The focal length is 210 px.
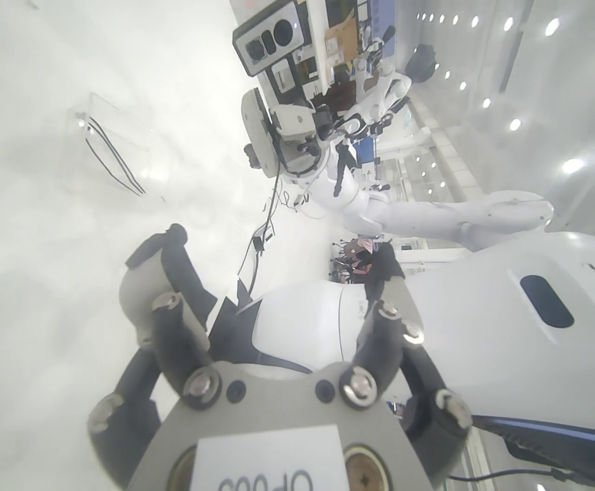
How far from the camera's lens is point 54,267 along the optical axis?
0.203 meters

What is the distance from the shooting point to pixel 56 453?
195 mm

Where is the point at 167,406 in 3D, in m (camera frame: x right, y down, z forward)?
(-0.172, 0.236, 0.301)

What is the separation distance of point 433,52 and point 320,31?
1.015m

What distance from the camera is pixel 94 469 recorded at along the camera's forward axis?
0.718 ft

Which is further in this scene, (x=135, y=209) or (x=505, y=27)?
(x=505, y=27)

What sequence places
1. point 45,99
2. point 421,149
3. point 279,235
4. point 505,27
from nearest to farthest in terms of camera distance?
point 45,99
point 279,235
point 505,27
point 421,149

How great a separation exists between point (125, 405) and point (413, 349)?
0.102 meters

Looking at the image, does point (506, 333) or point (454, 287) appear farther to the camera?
point (454, 287)

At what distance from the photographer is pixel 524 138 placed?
3.653 m

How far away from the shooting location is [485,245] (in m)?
0.417

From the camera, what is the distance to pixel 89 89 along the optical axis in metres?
0.241

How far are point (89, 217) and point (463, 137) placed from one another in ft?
22.009

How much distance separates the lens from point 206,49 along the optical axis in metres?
0.425

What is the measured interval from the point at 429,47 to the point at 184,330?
8.952 feet

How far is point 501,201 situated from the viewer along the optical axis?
1.339 ft

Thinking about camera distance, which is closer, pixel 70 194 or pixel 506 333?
pixel 70 194

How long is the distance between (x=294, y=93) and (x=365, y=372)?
0.284 m

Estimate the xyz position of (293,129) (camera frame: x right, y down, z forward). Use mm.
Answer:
(5, -83, 150)

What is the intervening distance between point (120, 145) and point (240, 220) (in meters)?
0.258

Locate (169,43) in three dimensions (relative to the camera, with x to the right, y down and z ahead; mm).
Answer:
(-195, -333, 346)

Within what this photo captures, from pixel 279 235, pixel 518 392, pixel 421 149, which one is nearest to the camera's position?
pixel 518 392

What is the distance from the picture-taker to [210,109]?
0.426m
